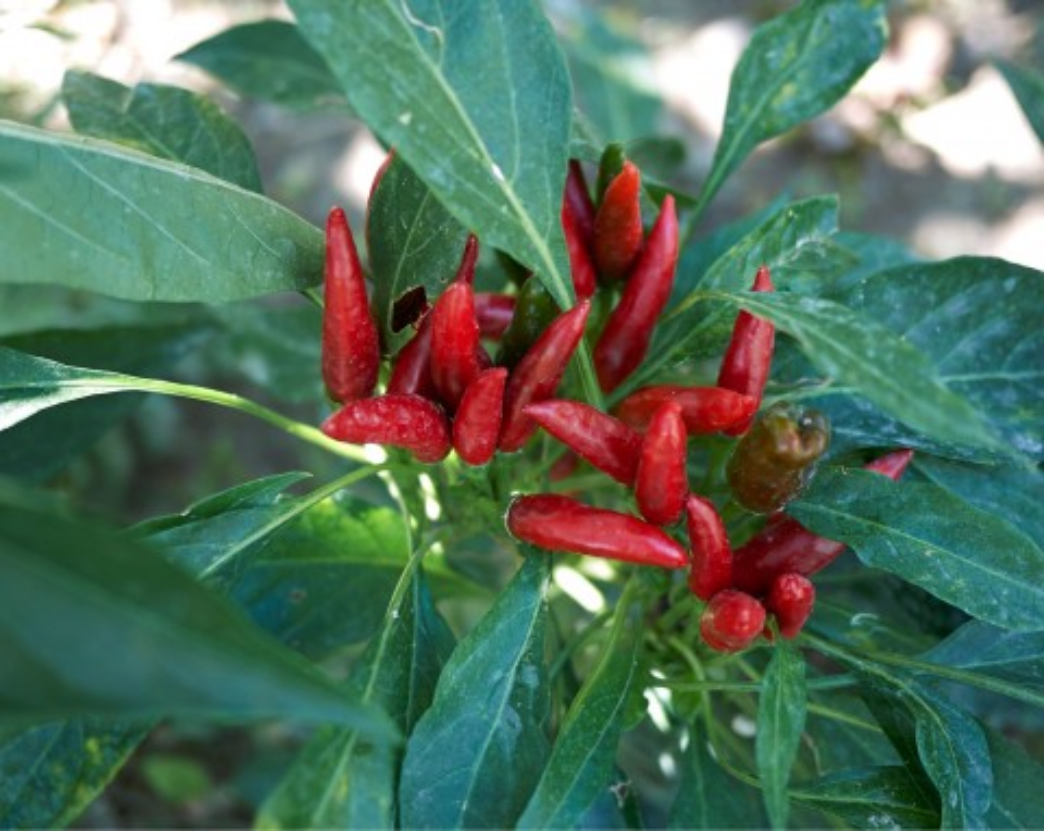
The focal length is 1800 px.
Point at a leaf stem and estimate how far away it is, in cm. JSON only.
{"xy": [246, 410], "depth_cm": 43.7}
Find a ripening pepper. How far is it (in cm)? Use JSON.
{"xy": [346, 318], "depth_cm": 39.8}
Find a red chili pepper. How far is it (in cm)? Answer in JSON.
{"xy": [640, 303], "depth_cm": 43.2}
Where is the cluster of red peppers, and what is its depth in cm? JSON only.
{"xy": [610, 442], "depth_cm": 40.1}
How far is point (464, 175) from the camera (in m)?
0.380
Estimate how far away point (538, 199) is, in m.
0.401
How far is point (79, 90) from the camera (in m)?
0.459
